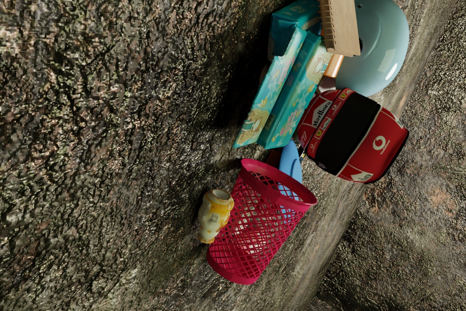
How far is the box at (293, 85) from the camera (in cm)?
71.1
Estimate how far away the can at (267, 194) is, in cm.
105.3
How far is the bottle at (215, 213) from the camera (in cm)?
79.2
